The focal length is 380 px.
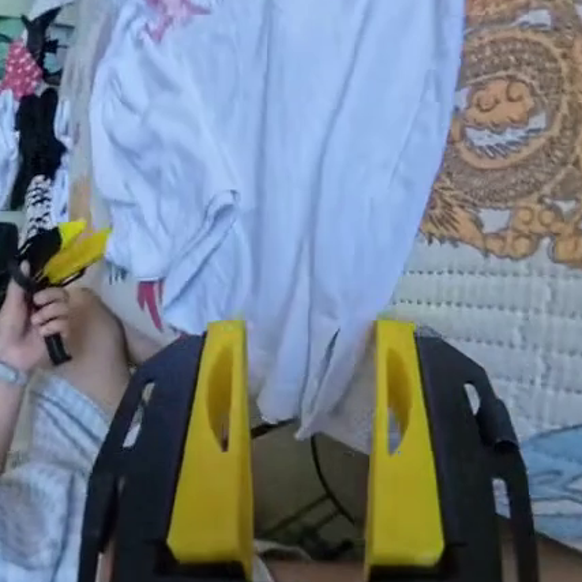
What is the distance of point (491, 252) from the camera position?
140 millimetres

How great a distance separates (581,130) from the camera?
0.11 m

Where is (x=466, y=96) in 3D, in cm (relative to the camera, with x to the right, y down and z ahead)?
(7.3, -8.4, 14.2)

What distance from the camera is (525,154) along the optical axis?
0.13 metres

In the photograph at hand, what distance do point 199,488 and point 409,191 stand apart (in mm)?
146

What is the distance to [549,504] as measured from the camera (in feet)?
0.40

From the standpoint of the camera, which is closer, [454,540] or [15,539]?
[454,540]

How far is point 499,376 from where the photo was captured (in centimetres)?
13.8

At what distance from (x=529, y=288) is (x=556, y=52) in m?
0.10

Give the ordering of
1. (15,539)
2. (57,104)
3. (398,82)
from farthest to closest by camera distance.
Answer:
1. (57,104)
2. (15,539)
3. (398,82)

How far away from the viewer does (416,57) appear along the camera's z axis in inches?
5.96

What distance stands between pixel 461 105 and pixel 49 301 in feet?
1.48

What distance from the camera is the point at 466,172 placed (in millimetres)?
147

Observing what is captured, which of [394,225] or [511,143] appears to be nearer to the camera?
[511,143]

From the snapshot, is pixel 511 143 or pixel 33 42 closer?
pixel 511 143

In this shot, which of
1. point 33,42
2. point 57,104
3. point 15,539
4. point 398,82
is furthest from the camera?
point 33,42

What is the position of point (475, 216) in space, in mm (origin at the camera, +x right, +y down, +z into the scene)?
(74, -32, 145)

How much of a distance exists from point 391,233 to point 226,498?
13.7cm

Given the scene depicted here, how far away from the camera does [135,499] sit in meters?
0.06

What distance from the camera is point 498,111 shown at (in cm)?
13.4

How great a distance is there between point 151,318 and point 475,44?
0.39 metres

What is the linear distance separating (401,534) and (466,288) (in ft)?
0.38

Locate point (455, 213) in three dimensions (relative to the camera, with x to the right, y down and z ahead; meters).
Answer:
(0.069, -0.034, 0.151)
